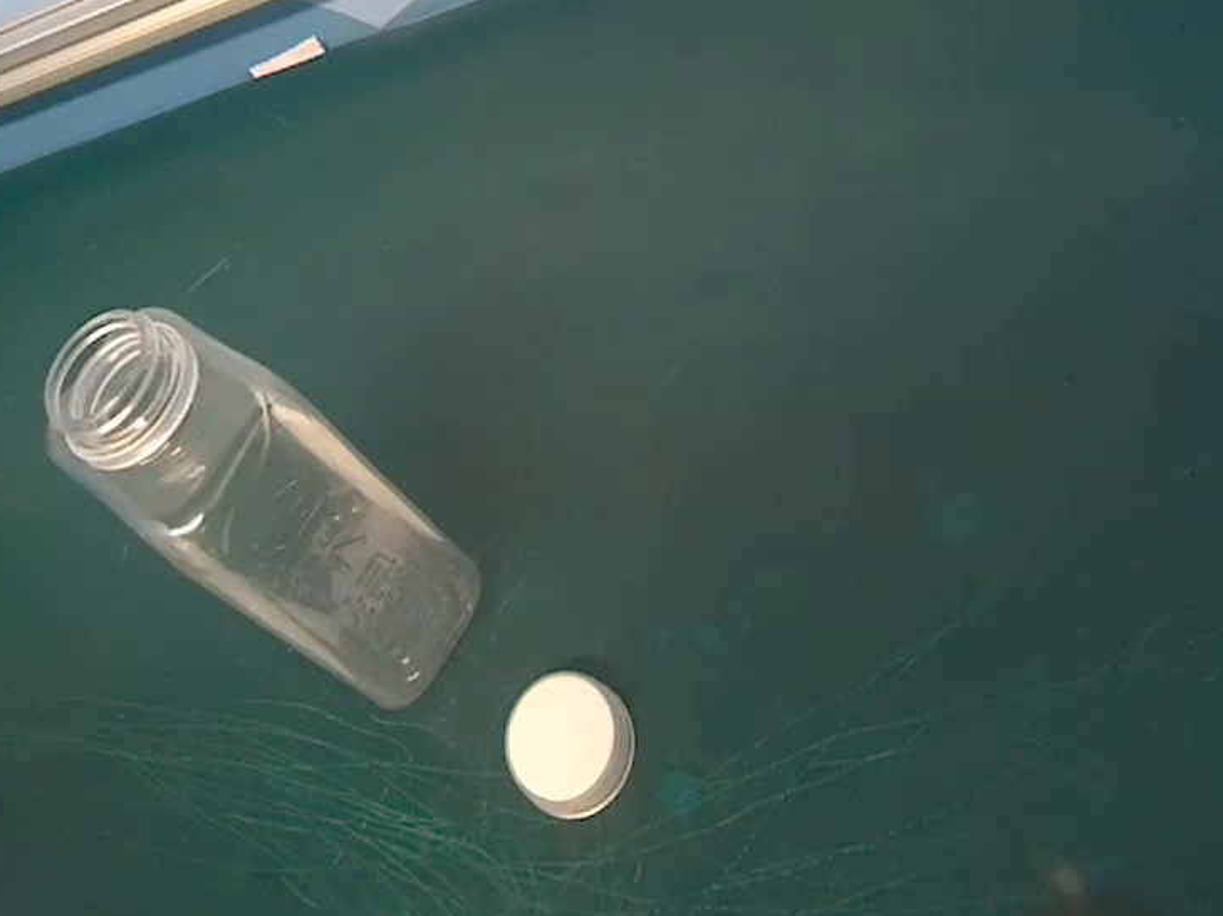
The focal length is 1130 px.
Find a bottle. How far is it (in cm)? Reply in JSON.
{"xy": [190, 437], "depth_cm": 30.5}
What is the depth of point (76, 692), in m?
0.47
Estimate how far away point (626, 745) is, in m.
0.36
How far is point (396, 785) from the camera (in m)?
0.39
